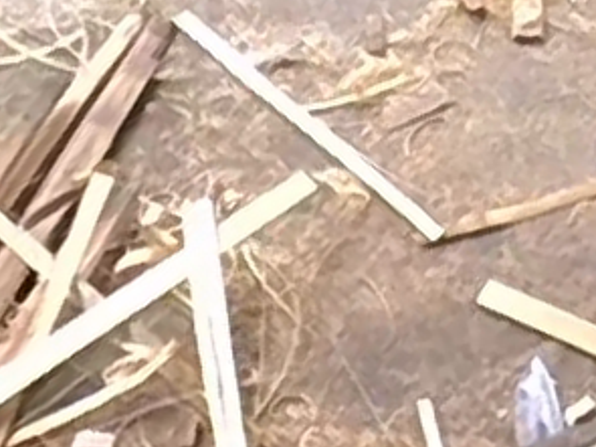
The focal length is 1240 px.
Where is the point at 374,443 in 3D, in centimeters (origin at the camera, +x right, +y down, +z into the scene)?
(5.2, 14.6, 83.6)

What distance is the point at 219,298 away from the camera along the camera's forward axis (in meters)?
0.882

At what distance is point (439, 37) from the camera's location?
108.8 cm

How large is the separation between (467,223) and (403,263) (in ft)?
0.207

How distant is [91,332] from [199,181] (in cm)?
17.0

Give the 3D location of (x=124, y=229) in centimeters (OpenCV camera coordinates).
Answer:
(-12.9, 0.4, 97.3)

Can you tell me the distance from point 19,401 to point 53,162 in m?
0.207

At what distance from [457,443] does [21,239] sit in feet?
1.122

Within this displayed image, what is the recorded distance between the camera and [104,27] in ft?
3.637

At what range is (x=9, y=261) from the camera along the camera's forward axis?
0.939 m

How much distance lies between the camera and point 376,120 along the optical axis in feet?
3.390

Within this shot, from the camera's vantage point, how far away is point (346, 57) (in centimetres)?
108.1

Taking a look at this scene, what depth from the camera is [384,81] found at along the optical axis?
1055 millimetres

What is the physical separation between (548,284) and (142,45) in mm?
408

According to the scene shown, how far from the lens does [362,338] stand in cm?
90.6

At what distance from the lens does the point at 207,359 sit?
2.821 feet

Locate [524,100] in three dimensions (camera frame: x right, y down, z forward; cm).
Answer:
(19.3, -10.5, 103.8)
